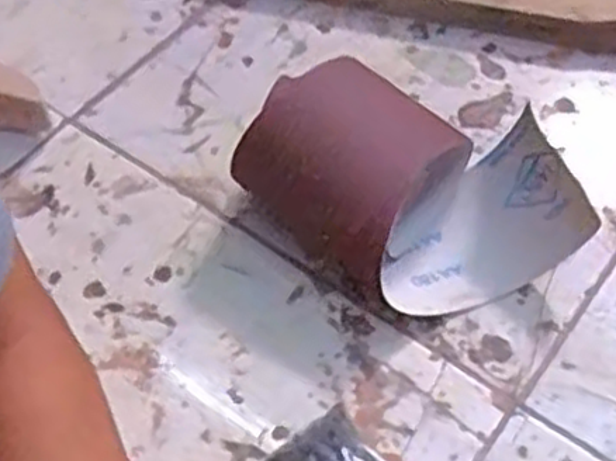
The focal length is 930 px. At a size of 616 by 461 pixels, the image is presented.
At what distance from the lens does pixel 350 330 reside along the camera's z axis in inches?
24.72

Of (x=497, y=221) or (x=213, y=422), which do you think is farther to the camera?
(x=497, y=221)

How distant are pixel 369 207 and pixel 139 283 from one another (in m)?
0.177

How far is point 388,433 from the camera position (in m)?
0.593

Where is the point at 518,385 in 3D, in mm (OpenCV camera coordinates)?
(141, 104, 609)

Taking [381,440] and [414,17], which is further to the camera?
[414,17]

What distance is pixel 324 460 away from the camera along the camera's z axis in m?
0.548

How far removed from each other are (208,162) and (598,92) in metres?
0.317

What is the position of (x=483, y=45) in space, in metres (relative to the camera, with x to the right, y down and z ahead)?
(0.145, -0.152, 0.768)

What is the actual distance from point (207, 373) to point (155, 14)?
335mm

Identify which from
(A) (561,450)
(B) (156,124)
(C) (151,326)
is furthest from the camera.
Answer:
(B) (156,124)

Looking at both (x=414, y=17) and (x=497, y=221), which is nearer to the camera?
(x=497, y=221)

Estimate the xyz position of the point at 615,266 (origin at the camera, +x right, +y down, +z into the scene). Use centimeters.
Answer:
(22.2, 2.5, 65.5)

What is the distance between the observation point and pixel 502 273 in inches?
25.32

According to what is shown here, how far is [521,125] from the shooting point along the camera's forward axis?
0.641 m

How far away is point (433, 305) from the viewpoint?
62.8 cm

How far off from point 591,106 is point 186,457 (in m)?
0.419

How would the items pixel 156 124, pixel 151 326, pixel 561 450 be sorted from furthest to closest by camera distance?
pixel 156 124 > pixel 151 326 > pixel 561 450

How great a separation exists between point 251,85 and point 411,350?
267mm

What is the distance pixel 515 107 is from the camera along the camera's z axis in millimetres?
740

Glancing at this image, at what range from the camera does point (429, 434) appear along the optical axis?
590mm

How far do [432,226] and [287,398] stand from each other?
6.51 inches

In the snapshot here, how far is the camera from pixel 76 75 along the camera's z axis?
0.766 meters
